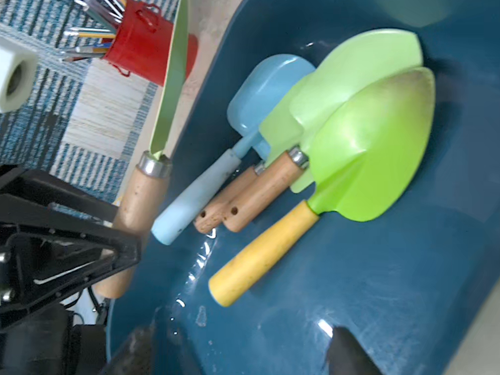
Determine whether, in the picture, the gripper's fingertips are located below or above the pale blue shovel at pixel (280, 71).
In the picture, the gripper's fingertips are below the pale blue shovel at pixel (280, 71).
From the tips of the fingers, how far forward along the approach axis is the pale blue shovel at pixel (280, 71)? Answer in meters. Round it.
Estimated 0.23 m.
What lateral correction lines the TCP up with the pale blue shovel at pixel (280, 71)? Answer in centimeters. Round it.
Approximately 3 cm right.
